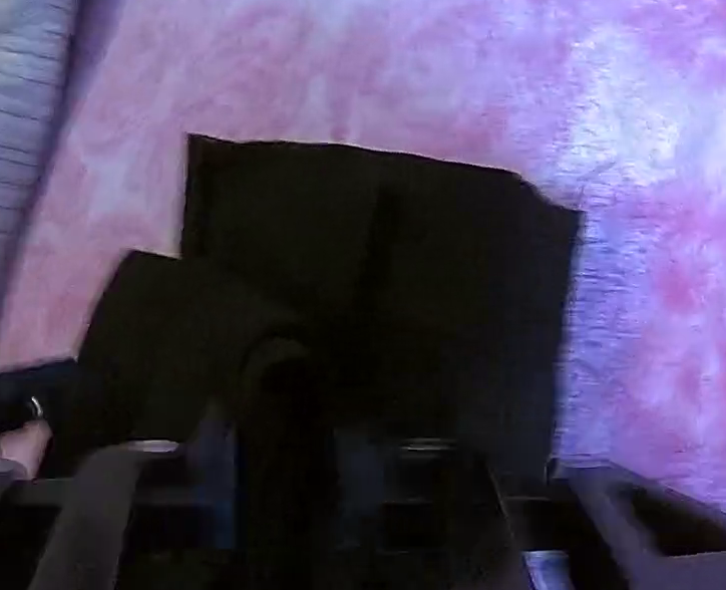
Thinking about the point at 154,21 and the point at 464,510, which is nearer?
the point at 464,510

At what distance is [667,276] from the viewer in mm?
178

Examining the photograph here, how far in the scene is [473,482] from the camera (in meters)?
0.09

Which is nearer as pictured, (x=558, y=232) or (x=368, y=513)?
(x=368, y=513)

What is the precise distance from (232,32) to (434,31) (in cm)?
16.7

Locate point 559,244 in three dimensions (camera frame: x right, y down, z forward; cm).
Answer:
(4.9, -1.2, 18.5)

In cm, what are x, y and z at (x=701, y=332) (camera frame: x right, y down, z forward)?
(8.1, 1.0, 16.7)

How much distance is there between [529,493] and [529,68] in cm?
17.3

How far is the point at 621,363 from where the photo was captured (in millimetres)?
180

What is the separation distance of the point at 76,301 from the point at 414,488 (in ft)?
1.32

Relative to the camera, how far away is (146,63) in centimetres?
47.5

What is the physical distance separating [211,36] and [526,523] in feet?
1.27

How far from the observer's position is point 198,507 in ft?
0.30

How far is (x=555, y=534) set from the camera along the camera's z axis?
0.282ft

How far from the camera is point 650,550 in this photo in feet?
0.24

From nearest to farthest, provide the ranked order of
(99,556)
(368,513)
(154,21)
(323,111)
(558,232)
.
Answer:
(99,556)
(368,513)
(558,232)
(323,111)
(154,21)

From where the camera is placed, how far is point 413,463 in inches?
3.99
